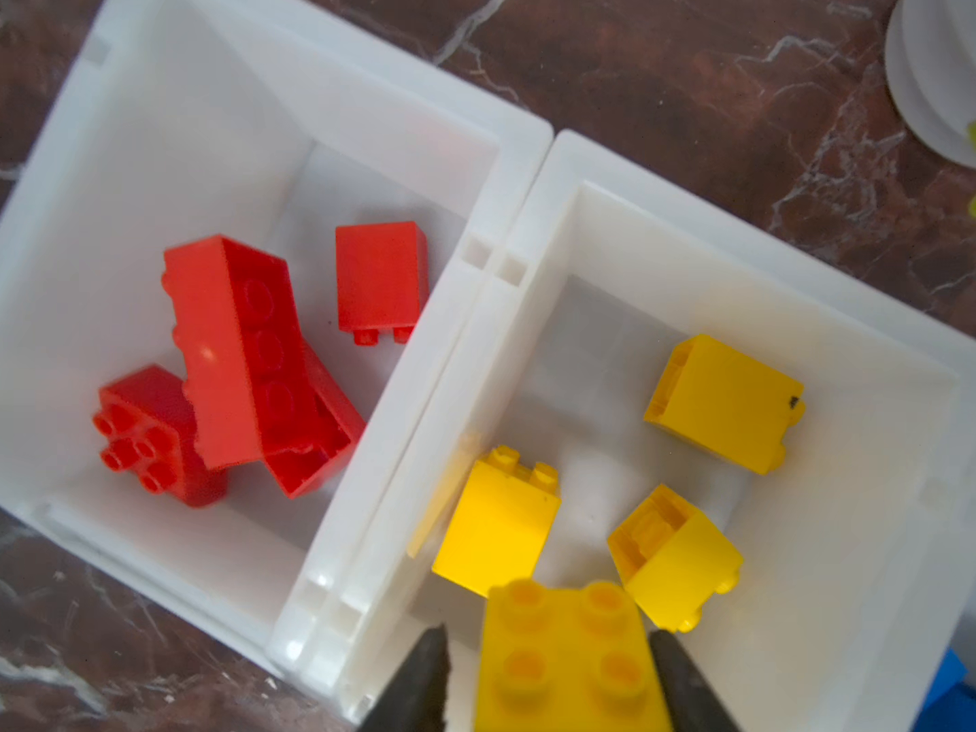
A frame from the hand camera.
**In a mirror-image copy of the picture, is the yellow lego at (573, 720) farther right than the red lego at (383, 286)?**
no

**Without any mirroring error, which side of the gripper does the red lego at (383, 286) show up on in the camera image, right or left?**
left

